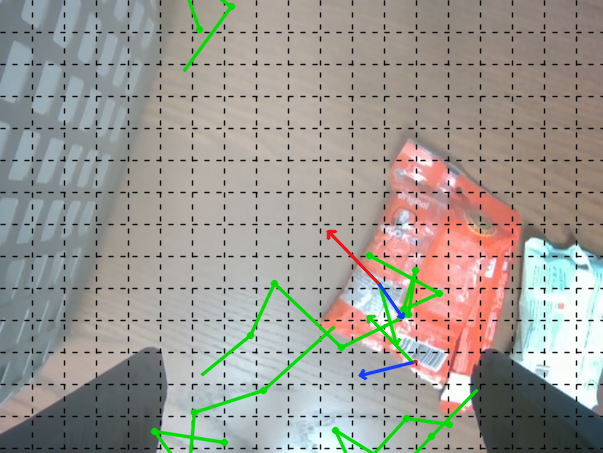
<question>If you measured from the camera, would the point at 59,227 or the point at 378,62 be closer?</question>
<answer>The point at 59,227</answer>
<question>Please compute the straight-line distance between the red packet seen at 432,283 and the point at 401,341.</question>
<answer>5.1 cm</answer>
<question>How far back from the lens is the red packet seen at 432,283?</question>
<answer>30.5 cm</answer>
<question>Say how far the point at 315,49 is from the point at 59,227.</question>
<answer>23.8 cm</answer>
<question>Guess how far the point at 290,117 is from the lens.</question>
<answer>34.5 cm</answer>
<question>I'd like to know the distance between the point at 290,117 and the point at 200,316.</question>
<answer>18.5 cm</answer>
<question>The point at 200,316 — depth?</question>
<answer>35.0 cm</answer>
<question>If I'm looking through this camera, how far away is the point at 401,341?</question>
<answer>31.2 cm</answer>
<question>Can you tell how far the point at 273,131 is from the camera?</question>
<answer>34.6 cm</answer>
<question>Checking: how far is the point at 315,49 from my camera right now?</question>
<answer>34.4 cm</answer>
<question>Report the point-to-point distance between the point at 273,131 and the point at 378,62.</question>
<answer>10.6 cm</answer>
